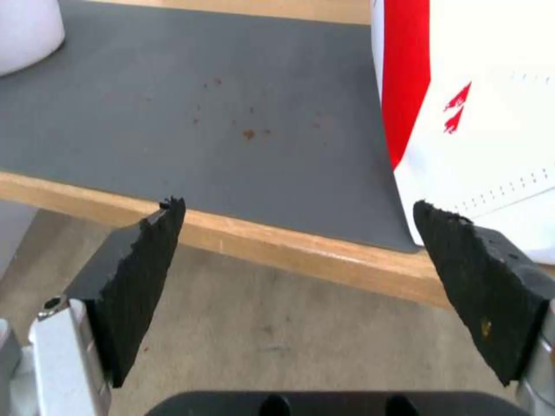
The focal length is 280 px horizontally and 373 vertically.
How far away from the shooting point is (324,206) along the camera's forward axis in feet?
0.866

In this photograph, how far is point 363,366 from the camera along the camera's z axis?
35.69 inches

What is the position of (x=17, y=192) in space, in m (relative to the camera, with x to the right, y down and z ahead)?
(-0.269, -0.009, 0.289)

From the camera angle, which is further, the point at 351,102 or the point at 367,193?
the point at 351,102

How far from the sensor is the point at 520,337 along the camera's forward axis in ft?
0.257

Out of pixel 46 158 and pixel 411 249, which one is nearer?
pixel 411 249

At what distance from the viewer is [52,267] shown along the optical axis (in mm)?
1164

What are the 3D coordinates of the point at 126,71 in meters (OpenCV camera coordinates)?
(-0.221, -0.145, 0.406)

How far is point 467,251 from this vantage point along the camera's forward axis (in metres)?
0.098

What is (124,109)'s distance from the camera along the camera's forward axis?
0.352 meters

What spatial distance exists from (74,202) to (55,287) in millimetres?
1104

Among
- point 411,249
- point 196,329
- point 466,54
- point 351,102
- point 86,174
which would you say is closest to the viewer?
point 466,54

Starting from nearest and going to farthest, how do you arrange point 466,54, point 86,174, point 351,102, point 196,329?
point 466,54 → point 86,174 → point 351,102 → point 196,329

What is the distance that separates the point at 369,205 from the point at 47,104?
0.402 meters

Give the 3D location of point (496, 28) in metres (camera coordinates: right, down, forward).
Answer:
(0.122, -0.074, 0.157)

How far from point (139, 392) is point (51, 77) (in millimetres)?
749

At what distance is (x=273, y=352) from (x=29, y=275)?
103.4cm

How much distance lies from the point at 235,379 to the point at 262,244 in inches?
29.74

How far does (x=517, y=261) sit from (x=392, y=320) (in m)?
1.014

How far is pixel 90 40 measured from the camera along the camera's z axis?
46.7 centimetres

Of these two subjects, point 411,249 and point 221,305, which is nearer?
point 411,249

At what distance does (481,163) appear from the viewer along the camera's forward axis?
0.193m

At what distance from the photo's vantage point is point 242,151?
0.309 meters
